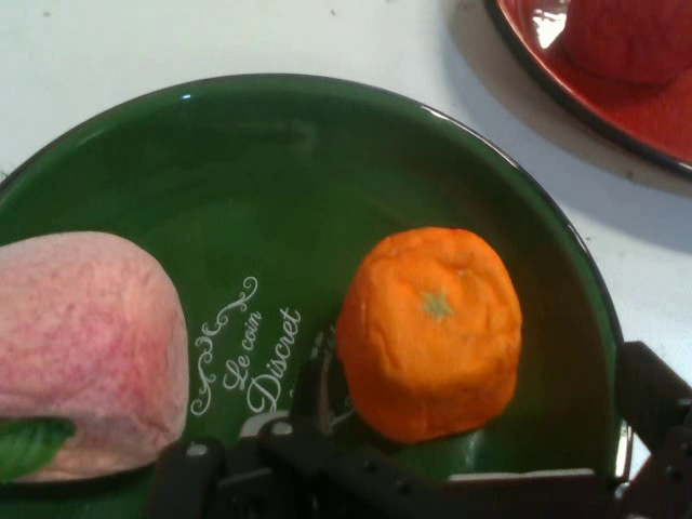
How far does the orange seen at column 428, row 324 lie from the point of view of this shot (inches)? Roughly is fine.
It's about 7 in away.
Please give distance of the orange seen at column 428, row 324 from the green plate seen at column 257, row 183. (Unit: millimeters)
About 101 mm.
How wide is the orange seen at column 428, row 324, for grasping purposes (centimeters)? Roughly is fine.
Somewhere near 6 cm.
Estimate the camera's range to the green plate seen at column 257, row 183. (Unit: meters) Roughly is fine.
It's about 0.26 m away.
